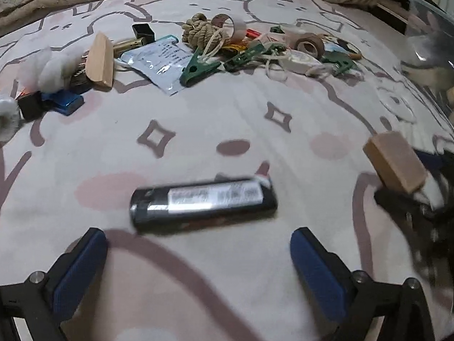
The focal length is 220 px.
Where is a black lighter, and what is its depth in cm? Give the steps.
Pixel: (204, 204)
Edges: (129, 209), (275, 192)
Apparent size = sqrt((275 - 129)^2 + (209 - 192)^2) = 147 px
Physical size ≈ 8.0 cm
Depth = focal length * physical size / apparent size = 220 * 8.0 / 147 = 12.0 cm
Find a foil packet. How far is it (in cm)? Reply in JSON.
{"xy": [159, 63], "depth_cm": 20.7}
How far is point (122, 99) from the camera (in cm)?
18.6
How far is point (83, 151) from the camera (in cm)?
14.8
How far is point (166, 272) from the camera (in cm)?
10.0
